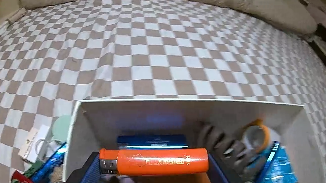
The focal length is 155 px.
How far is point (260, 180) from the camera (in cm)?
13.6
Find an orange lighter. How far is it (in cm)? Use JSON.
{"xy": [162, 162], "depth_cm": 10.6}
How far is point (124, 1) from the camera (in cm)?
49.4
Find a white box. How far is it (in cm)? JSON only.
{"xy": [204, 109], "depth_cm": 14.8}
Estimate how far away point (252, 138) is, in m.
0.179
